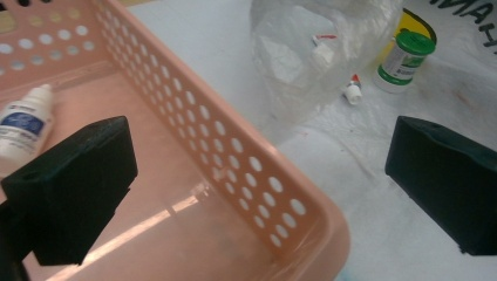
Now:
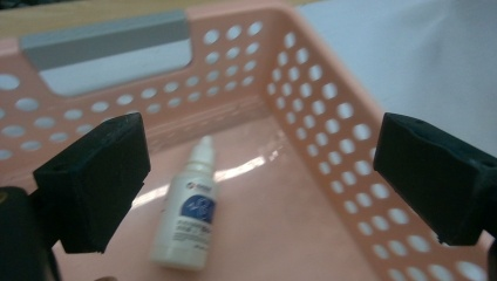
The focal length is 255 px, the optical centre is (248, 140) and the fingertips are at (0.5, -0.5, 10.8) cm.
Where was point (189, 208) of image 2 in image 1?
[9, 120]
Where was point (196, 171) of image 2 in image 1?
[26, 101]
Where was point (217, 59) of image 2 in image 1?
[42, 22]
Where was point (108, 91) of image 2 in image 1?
out of view
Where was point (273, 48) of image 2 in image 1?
[97, 17]
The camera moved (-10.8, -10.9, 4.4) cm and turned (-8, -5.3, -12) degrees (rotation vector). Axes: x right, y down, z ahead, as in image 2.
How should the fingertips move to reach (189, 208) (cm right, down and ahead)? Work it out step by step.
Match in image 1: (9, 120)
Lens distortion: small
Corrected for the turn = (9, 120) rotated by (8, 5.3, 12) degrees = (55, 41)
Disparity in y = 41 − 208 = -167 px
Pixels from centre = 41 − 140 = -99 px
Depth = (focal length × move down − pixels from centre × move ahead) ÷ disparity = (255 × (-10.9) − (-99) × 4.4) ÷ (-167) = (-2779.5 − (-435.6)) ÷ (-167) = -2343.9 ÷ (-167) = 14.0 cm
Right of the camera = (x − centre x) × depth ÷ focal length = (189 − 248) × 14.0 ÷ 255 = -3.2 cm
Down from the camera = (y − centre y) × depth ÷ focal length = (208 − 140) × 14.0 ÷ 255 = 3.7 cm
From the fingertips = (right, down, depth) − fingertips = (-3.2, 3.7, 14.0) − (0.5, -0.5, 10.8) = (-3.7, 4.2, 3.2) cm
Between the fingers? no
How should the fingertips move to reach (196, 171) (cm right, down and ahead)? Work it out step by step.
Match in image 1: (26, 101)
Lens distortion: small
Corrected for the turn = (26, 101) rotated by (8, 5.3, 12) degrees = (72, 26)
Disparity in y = 26 − 171 = -145 px
Pixels from centre = 26 − 140 = -114 px
Depth = (focal length × move down − pixels from centre × move ahead) ÷ disparity = (255 × (-10.9) − (-114) × 4.4) ÷ (-145) = (-2779.5 − (-501.6)) ÷ (-145) = -2277.9 ÷ (-145) = 15.7 cm
Right of the camera = (x − centre x) × depth ÷ focal length = (196 − 248) × 15.7 ÷ 255 = -3.2 cm
Down from the camera = (y − centre y) × depth ÷ focal length = (171 − 140) × 15.7 ÷ 255 = 1.9 cm
From the fingertips = (right, down, depth) − fingertips = (-3.2, 1.9, 15.7) − (0.5, -0.5, 10.8) = (-3.7, 2.4, 4.9) cm
Between the fingers? no
